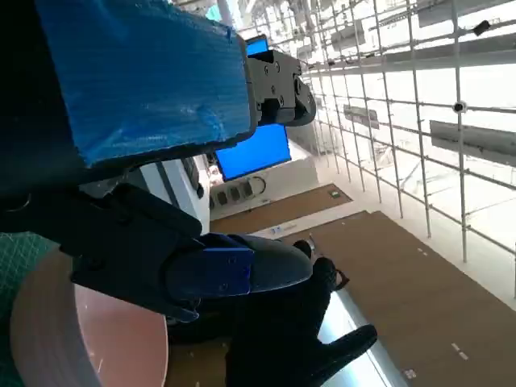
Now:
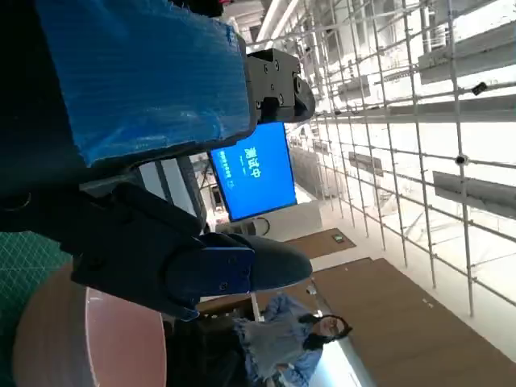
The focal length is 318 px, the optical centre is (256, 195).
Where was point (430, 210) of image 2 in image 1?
[426, 161]
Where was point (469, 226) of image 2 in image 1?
[465, 174]
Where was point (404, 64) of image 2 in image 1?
[401, 5]
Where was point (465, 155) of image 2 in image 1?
[463, 101]
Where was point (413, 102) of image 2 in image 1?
[410, 48]
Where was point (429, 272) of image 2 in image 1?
[424, 223]
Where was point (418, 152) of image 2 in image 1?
[414, 102]
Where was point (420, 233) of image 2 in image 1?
[416, 184]
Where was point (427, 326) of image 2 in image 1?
[422, 273]
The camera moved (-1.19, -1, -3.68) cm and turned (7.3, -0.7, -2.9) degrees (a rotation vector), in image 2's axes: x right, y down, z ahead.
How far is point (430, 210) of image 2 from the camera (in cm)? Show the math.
In image 1: (426, 161)
Lens distortion: small
With the camera's turn undone = (426, 161) rotated by (-7.3, 0.7, 2.9) degrees = (431, 210)
Shift in x = 431 - 430 = 1 px, too small to triangulate
Depth ≈ 362.0 cm
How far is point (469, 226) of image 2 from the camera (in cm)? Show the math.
In image 1: (465, 174)
Lens distortion: small
With the camera's turn undone = (465, 174) rotated by (-7.3, 0.7, 2.9) degrees = (471, 225)
Shift in x = 471 - 469 = 2 px, too small to triangulate
Depth ≈ 307.9 cm
